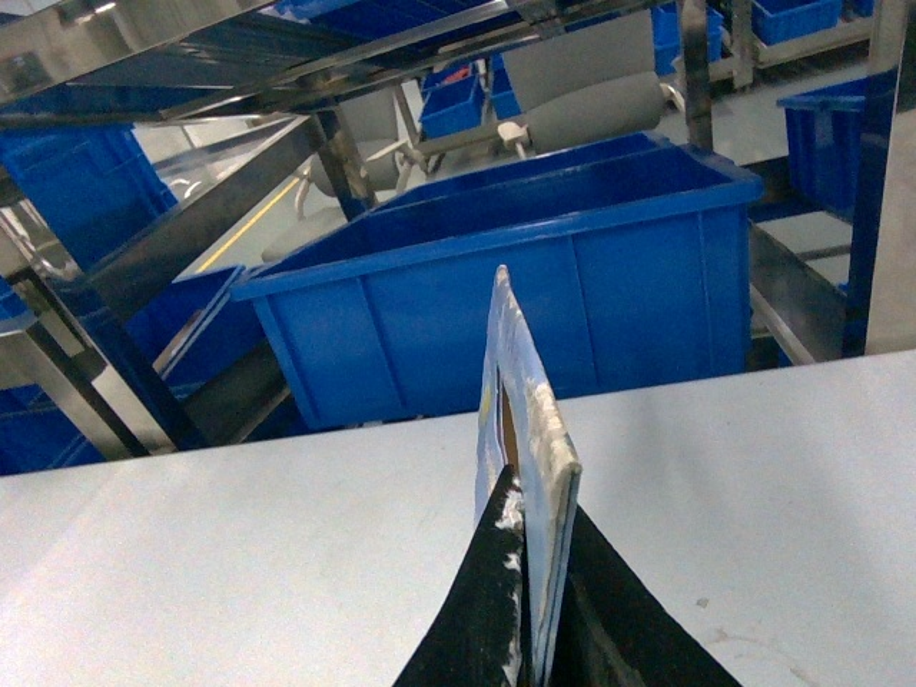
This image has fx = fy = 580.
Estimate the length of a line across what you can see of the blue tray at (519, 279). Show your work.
Real size ~ 43.4 cm
Edge pixels: (261, 316), (746, 248)
Size in the image = sqrt((746 - 261)**2 + (316 - 248)**2) = 490 px
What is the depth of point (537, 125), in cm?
154.4
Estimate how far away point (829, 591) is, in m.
0.284
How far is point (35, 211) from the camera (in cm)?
48.2
